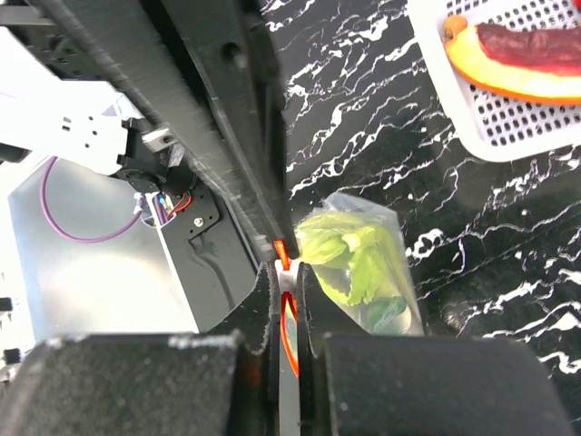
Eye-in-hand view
point (210, 135) camera range (m) ... 0.129
distance camera to point (442, 323) (m) ... 0.410
distance between point (141, 185) and point (80, 134) (m) ... 0.104
point-to-point distance point (442, 323)–point (132, 153) (m) ... 0.431
camera depth of point (132, 153) (m) ... 0.447
z offset point (141, 185) from point (429, 24) (m) ... 0.116
